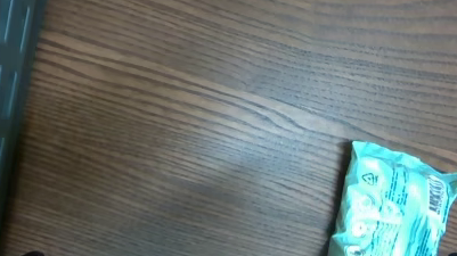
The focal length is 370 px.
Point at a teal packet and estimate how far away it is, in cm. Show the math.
Position in the image: (399, 197)
Opposite edges: (335, 232), (435, 255)
Apparent size = sqrt((435 - 335)**2 + (255 - 232)**2) = 103 px
True size ~ 6.8 cm
Distance = focal length * true size / apparent size = 370 * 6.8 / 103 = 24.4 cm
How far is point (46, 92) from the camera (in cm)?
25.2
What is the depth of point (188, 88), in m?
0.261
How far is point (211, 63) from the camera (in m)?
0.262
